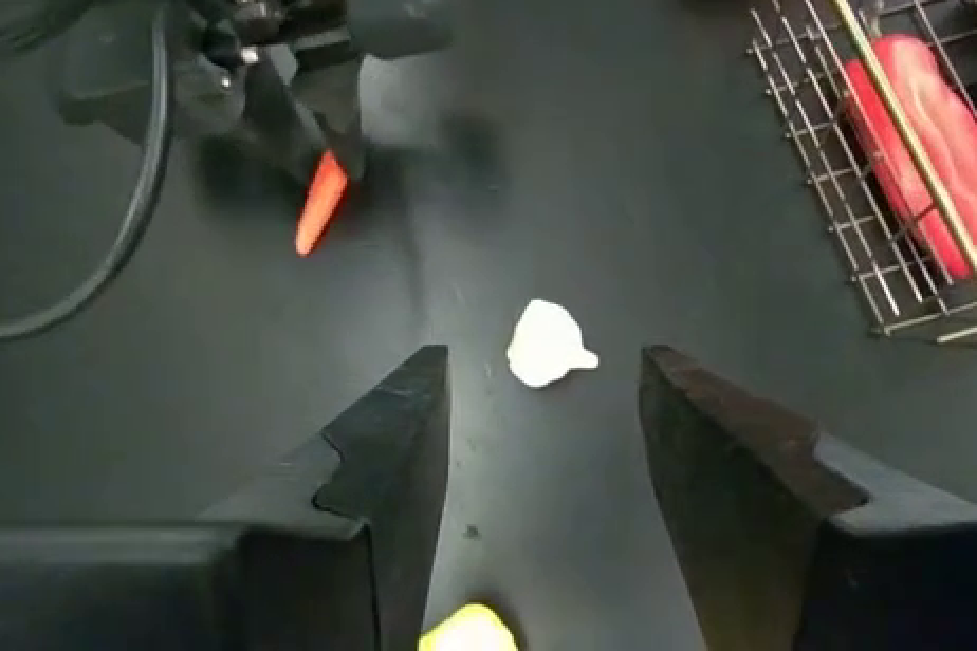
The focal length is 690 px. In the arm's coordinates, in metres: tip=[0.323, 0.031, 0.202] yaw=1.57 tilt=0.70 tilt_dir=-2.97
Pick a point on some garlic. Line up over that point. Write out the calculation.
Garlic: pixel (552, 343)
Where the gripper would land: (586, 456)
Error right in the picture: about -0.011 m
Error up in the picture: about 0.044 m
Picture right, in the arm's axes = (cos(yaw), sin(yaw)) = (cos(1.57), sin(1.57)) = (0.001, 1.000)
Picture up, in the arm's axes = (-sin(yaw), cos(yaw)) = (-1.000, 0.001)
Move = error right * picture right + error up * picture up = -0.011 * (0.001, 1.000) + 0.044 * (-1.000, 0.001) = (-0.044, -0.011) m
Goal = tip + move = (0.323, 0.031) + (-0.044, -0.011) = (0.279, 0.020) m
Length of the move = sqrt((-0.044)^2 + (-0.011)^2) = 0.045 m
Already lined up (within 0.02 m)? 0.045 >= 0.02, so no
